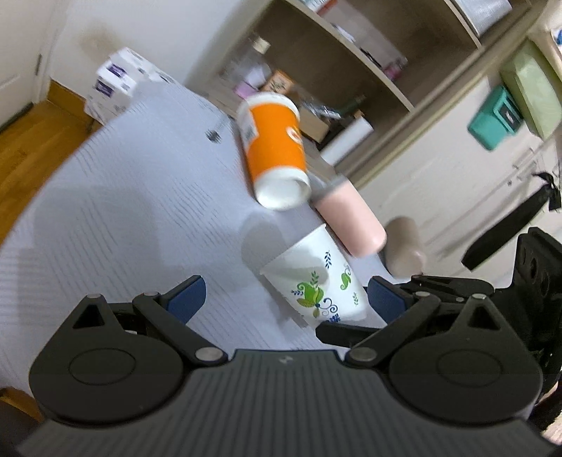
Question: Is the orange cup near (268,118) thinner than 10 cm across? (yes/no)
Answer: yes

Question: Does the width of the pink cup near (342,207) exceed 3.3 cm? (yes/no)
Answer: yes

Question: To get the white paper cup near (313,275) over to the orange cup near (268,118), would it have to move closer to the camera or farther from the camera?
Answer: farther

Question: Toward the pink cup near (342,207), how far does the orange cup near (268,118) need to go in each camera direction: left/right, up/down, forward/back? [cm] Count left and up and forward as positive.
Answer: [-9.7, -10.5, 4.6]

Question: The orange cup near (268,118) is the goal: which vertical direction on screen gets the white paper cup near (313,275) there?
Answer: up

